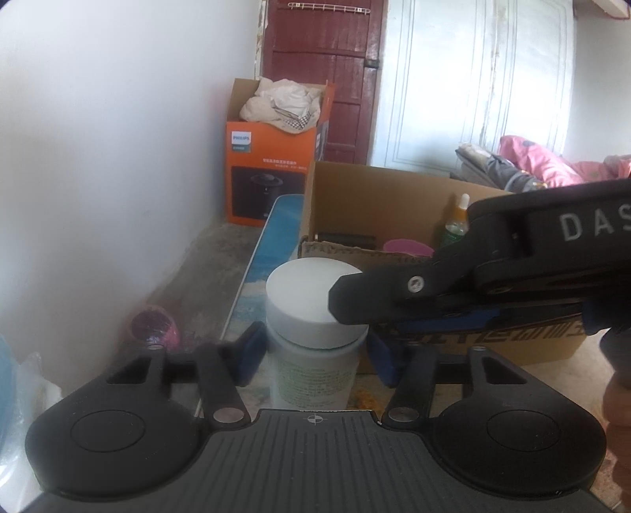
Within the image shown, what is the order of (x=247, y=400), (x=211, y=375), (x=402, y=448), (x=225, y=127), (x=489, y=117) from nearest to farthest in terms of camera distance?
(x=402, y=448) → (x=211, y=375) → (x=247, y=400) → (x=225, y=127) → (x=489, y=117)

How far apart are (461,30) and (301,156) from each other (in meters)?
1.576

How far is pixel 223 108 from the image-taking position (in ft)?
4.246

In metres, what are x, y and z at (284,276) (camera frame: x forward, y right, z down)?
(0.131, -0.014, 0.007)

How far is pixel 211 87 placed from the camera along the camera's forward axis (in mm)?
1114

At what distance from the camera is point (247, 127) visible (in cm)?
119.0

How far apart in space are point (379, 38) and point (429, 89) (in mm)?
487

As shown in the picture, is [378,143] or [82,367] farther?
[378,143]

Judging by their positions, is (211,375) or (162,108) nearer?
(211,375)

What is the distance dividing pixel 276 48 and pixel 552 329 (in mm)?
2095

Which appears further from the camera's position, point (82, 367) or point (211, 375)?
point (82, 367)

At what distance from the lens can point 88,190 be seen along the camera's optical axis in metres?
0.552

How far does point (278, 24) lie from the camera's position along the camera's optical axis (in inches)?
59.23

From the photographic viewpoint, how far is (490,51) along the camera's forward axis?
143.6 centimetres

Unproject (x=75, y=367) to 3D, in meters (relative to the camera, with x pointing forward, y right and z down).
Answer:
(0.523, -0.607, 0.270)

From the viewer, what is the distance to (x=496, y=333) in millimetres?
191

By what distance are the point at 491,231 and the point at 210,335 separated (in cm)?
89.5

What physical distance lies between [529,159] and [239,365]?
114.6 cm

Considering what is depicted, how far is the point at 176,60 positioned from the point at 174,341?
0.937 metres

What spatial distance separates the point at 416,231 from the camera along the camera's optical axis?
14.80 inches

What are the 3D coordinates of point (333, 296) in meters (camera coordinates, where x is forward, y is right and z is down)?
(0.099, 0.006, 0.012)

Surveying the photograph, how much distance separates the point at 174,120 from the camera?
2.939 ft

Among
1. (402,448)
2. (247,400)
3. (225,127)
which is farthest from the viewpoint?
(225,127)
